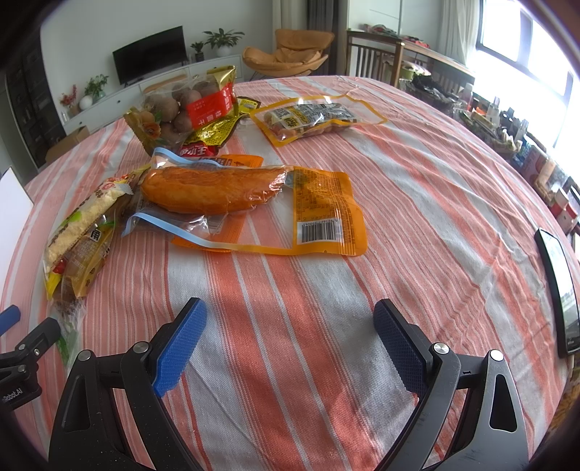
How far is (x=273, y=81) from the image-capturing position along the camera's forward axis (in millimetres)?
420

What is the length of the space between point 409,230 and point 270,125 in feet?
0.604

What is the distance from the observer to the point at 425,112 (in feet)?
1.110

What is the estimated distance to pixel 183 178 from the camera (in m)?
0.145

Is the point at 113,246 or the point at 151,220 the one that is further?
the point at 113,246

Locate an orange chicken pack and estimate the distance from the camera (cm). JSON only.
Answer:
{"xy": [254, 203], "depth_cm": 15.5}

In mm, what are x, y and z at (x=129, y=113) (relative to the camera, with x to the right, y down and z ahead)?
(-173, -138, 170)

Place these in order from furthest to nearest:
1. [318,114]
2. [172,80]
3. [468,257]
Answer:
[172,80] → [318,114] → [468,257]

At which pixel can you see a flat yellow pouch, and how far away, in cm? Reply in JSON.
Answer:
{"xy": [315, 118], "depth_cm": 22.3}

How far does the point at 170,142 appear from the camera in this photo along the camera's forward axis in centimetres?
20.7

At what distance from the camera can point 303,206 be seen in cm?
16.0

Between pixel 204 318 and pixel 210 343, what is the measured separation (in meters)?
0.014

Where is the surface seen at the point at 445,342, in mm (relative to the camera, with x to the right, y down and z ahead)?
(95, 62, 100)

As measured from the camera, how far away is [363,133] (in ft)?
0.793

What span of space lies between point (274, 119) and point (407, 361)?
25.5 centimetres

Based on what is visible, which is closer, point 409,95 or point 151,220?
point 151,220

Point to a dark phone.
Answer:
(558,286)

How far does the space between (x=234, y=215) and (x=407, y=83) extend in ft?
2.746

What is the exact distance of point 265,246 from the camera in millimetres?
144

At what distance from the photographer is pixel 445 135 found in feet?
0.872
